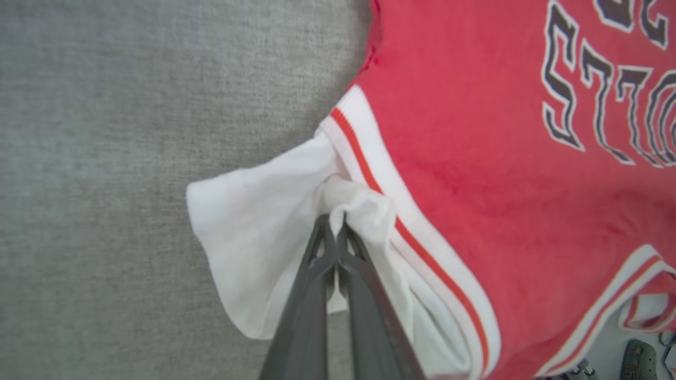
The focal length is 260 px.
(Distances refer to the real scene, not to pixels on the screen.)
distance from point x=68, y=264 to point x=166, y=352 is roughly 4.9 cm
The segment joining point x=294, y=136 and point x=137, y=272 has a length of 7.7 cm.
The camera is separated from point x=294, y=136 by 9.6 cm.
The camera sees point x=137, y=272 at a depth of 9.3 cm.
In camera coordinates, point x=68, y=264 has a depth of 8.5 cm.
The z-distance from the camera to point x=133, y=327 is 9.5 cm.
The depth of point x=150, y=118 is 8.7 cm.
